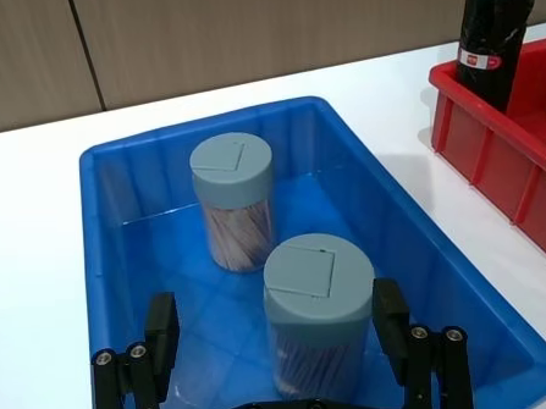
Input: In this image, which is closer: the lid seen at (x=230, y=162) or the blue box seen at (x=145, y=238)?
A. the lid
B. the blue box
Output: A
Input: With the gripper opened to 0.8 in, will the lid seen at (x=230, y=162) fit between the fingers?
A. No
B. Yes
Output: A
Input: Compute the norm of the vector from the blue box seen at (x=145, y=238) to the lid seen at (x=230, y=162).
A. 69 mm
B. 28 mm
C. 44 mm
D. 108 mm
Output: D
